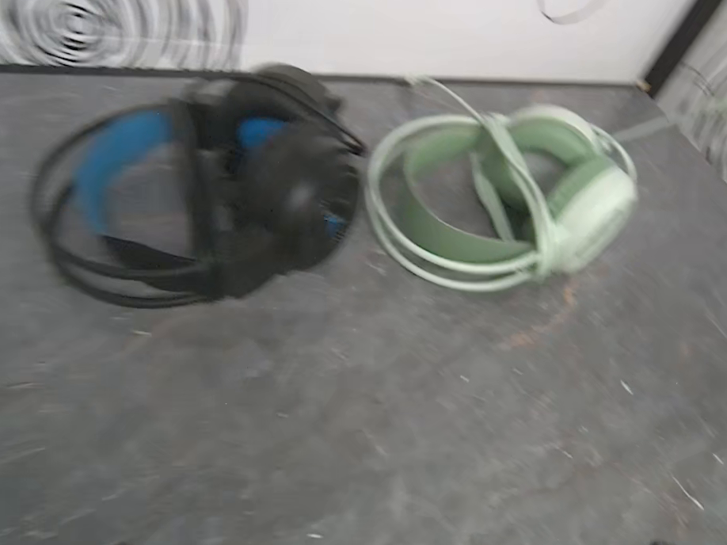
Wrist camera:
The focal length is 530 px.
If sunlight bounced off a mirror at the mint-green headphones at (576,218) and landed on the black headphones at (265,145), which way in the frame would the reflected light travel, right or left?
Left
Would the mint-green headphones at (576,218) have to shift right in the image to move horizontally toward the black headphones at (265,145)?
No
